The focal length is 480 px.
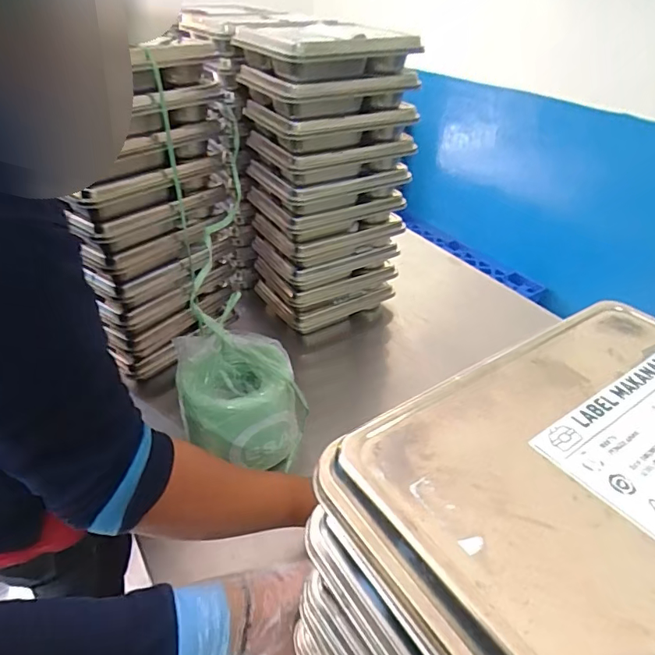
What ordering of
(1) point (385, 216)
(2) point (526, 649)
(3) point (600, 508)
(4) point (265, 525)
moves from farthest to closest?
(1) point (385, 216) → (4) point (265, 525) → (3) point (600, 508) → (2) point (526, 649)

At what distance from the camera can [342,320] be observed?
1.143 m

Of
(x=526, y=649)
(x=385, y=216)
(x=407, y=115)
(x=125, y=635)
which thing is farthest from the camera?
(x=385, y=216)

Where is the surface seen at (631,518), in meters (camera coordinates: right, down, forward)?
(0.138, 0.087, 0.220)

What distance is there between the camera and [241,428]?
2.375 feet

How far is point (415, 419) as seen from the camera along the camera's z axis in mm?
264

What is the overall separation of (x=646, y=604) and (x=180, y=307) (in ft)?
2.871

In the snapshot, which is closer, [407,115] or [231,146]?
[407,115]

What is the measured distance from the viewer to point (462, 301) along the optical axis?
1.422m

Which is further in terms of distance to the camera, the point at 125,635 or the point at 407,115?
the point at 407,115

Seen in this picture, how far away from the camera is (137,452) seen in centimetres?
49.1

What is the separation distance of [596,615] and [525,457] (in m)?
0.077

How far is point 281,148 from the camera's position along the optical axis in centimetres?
89.9

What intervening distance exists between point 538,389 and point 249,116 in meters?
0.869

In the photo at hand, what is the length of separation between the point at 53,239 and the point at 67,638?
31.7 cm

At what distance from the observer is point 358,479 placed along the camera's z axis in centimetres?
23.5

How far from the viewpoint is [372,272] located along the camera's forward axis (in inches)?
43.72

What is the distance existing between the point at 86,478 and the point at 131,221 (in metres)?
0.464

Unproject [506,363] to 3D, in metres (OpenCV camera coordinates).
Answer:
(0.113, 0.023, 0.305)

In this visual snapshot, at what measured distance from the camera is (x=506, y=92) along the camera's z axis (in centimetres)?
248.8

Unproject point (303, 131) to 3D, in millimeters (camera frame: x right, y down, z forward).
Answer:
(-41, -336, 830)

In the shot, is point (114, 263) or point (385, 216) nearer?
point (114, 263)

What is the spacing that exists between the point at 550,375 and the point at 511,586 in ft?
0.467
